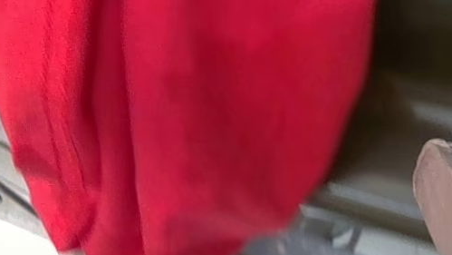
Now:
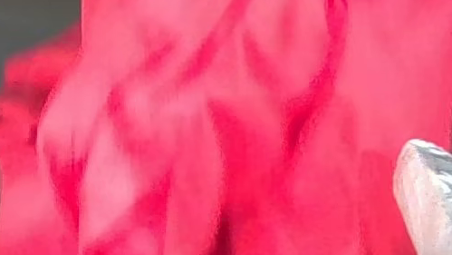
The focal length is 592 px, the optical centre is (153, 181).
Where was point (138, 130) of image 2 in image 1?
moved
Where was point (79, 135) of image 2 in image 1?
moved
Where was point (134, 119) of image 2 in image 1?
moved
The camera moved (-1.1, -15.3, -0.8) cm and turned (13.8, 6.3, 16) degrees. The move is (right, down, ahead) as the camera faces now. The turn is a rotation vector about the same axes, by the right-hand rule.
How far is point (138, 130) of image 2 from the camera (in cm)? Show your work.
Same point in image 1: it moved, so can't triangulate
Depth ≈ 14.4 cm
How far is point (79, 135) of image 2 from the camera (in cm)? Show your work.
Same point in image 1: it moved, so can't triangulate
Depth ≈ 15.0 cm
